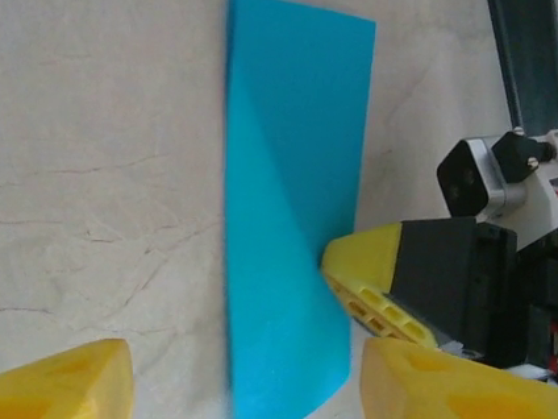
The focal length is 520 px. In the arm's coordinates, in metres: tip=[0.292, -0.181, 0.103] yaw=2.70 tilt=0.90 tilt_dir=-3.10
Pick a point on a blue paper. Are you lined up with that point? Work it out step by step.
Blue paper: at (299, 59)
Where the gripper would land, going straight down: (26, 279)
Error right in the image ~ 0.124 m
Error up in the image ~ 0.072 m
Image right, in the arm's axes = (cos(yaw), sin(yaw)) = (cos(2.70), sin(2.70)) = (-0.904, 0.427)
Image up, in the arm's axes = (-sin(yaw), cos(yaw)) = (-0.427, -0.904)
Move = error right * image right + error up * image up = 0.124 * (-0.904, 0.427) + 0.072 * (-0.427, -0.904) = (-0.143, -0.012) m
New position = tip + move = (0.292, -0.181) + (-0.143, -0.012) = (0.149, -0.193) m
Distance to move = sqrt((-0.143)**2 + (-0.012)**2) = 0.144 m
Lined up (within 0.02 m)? 0.144 >= 0.02, so no
